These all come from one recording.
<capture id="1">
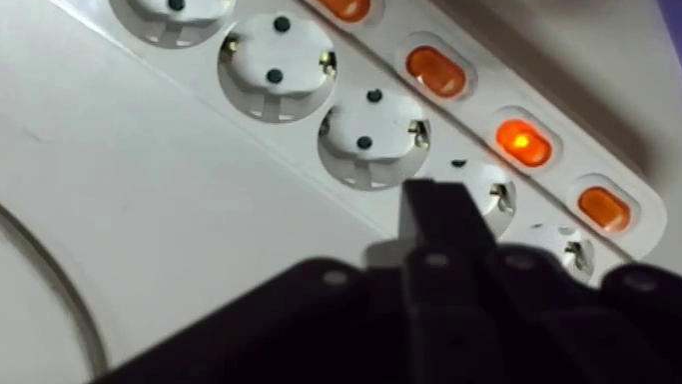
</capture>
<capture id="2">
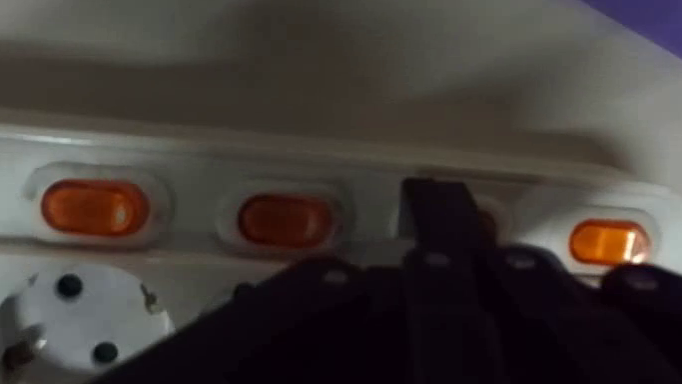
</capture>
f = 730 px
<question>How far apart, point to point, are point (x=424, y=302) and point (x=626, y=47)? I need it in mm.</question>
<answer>Straight line: 148 mm.</answer>
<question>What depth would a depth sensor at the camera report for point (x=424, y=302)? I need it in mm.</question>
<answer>Its depth is about 110 mm.</answer>
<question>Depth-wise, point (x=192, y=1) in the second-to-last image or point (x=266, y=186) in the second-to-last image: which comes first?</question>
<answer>Looks like point (x=192, y=1) in the second-to-last image.</answer>
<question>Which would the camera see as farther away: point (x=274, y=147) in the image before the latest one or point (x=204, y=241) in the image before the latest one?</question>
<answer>Point (x=204, y=241) in the image before the latest one is farther.</answer>
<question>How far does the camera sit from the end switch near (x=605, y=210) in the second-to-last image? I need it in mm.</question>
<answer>I'd estimate 274 mm.</answer>
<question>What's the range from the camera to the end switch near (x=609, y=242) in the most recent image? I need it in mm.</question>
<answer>It's 191 mm away.</answer>
